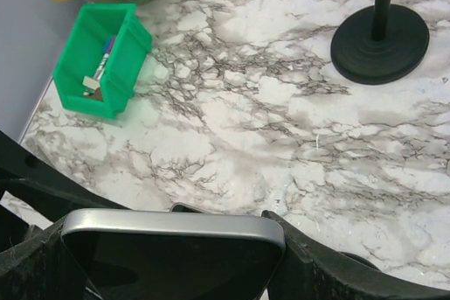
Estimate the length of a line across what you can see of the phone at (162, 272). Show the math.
True size ≈ 6.5 cm
Edge pixels: (85, 269), (269, 278)
Size in the image = √((269 − 85)² + (278 − 269)²) = 184 px
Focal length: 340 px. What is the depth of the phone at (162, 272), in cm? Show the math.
Depth = focal length × true size / size in the image = 340 × 6.5 / 184 = 12.0 cm
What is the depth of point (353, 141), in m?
0.43
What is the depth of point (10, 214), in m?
0.21
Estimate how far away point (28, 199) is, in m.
0.20
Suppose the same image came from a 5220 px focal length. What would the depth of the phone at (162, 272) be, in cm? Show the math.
Depth = focal length × true size / size in the image = 5220 × 6.5 / 184 = 184.4 cm
